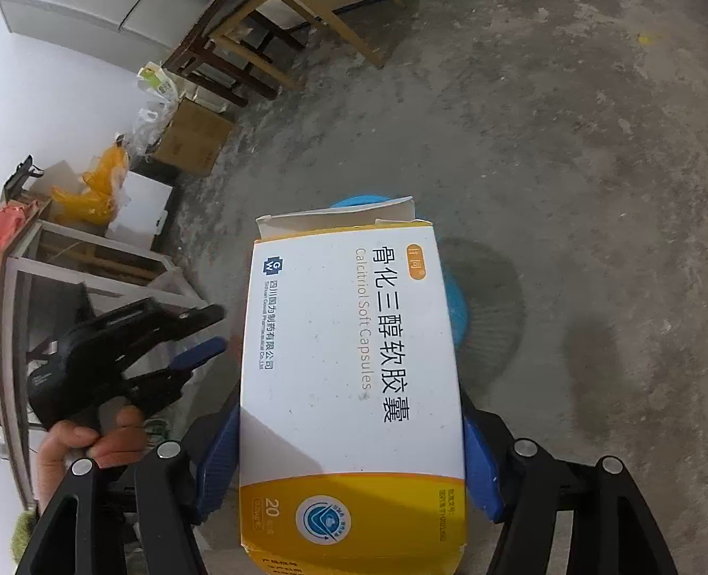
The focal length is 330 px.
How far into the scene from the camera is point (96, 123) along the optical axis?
1.327 m

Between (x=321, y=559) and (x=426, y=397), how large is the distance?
0.060m

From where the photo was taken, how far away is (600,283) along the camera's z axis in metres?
0.368

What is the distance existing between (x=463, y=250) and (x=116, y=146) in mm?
1911

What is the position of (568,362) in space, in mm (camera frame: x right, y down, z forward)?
(302, 100, 377)

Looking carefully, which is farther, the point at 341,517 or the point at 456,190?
the point at 456,190

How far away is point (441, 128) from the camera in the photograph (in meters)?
0.593

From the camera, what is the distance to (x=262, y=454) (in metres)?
0.088

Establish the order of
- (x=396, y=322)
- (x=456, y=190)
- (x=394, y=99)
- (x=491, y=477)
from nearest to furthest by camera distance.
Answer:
(x=491, y=477)
(x=396, y=322)
(x=456, y=190)
(x=394, y=99)

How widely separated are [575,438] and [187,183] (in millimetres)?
1742

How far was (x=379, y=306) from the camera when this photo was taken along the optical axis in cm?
10.5

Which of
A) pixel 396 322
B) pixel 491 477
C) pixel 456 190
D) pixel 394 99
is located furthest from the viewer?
pixel 394 99

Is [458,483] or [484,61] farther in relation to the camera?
[484,61]

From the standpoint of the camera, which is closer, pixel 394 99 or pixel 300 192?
pixel 394 99

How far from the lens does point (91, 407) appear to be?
156mm

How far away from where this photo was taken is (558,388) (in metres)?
0.377

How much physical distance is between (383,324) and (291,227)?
0.060 m

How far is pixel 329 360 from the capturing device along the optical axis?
3.93 inches

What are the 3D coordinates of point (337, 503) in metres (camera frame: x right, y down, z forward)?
(-0.005, 0.063, 0.080)

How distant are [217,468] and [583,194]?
551 millimetres

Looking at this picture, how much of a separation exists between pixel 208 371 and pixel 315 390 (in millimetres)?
979

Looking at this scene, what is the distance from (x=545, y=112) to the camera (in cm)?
45.9

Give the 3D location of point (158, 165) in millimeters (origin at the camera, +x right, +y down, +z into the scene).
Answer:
(-1000, -642, 1383)
